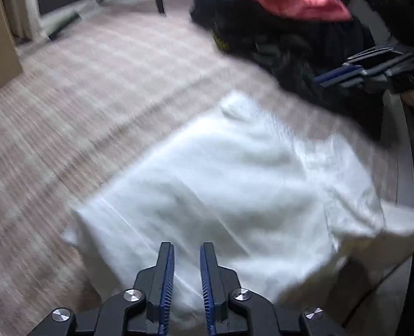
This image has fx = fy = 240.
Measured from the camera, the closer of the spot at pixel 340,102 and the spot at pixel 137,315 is the spot at pixel 137,315.
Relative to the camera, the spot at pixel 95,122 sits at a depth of 28.1 cm.
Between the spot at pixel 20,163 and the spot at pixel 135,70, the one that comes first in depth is the spot at pixel 20,163.
